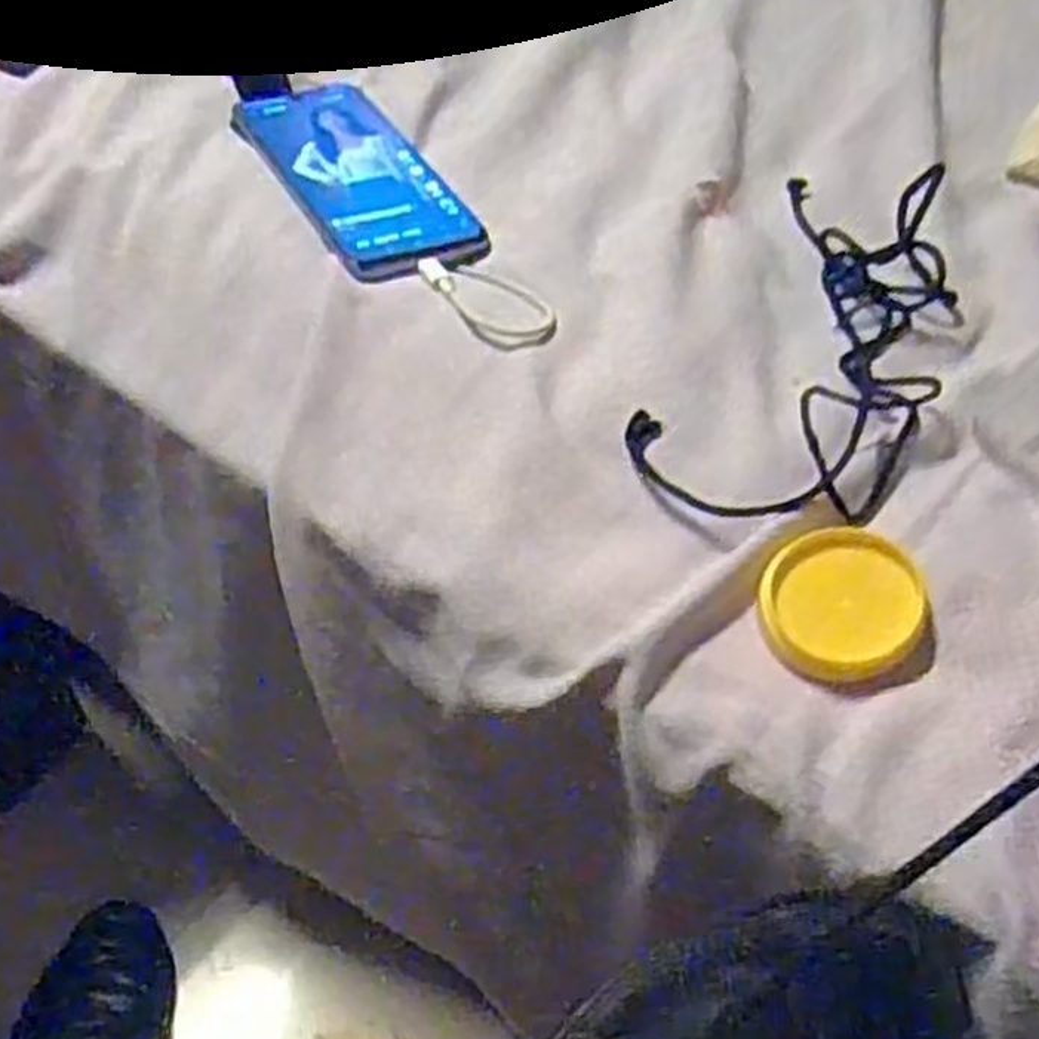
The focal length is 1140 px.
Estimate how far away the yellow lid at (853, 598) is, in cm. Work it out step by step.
Edge pixels: (754, 608), (931, 608)
True size across the line of sight ≈ 6.4 cm
Apparent size = 931 − 754 = 177 px
Depth = focal length × true size / apparent size = 1140 × 6.4 / 177 = 41.2 cm
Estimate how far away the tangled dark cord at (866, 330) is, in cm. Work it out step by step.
Edge pixels: (943, 164), (708, 518)
True size across the line of sight ≈ 17.7 cm
Apparent size = √((943 − 708)² + (518 − 164)²) = 425 px
Depth = focal length × true size / apparent size = 1140 × 17.7 / 425 = 47.5 cm
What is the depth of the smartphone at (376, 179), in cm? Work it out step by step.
Edge pixels: (240, 78), (413, 272)
True size across the line of sight ≈ 12.9 cm
Apparent size = √((413 − 240)² + (272 − 78)²) = 260 px
Depth = focal length × true size / apparent size = 1140 × 12.9 / 260 = 56.6 cm
